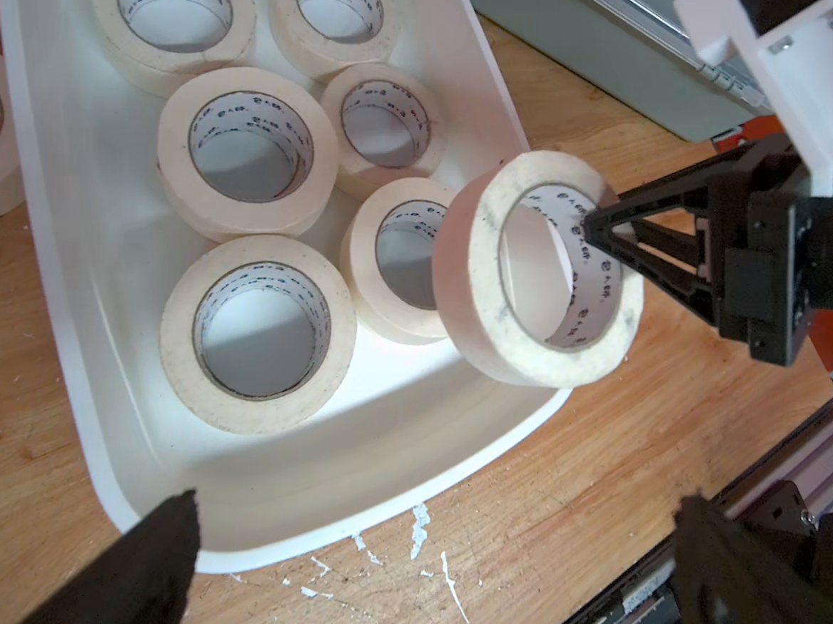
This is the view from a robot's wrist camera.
Input: Along the tool's pointing axis, how far past the tip is the storage box located at [71, 203]? Reply in plain English.
Output: That'd be 0.200 m.
Input: is the storage box located at [71, 203] more right than the gripper fingers
True or false?
Output: false
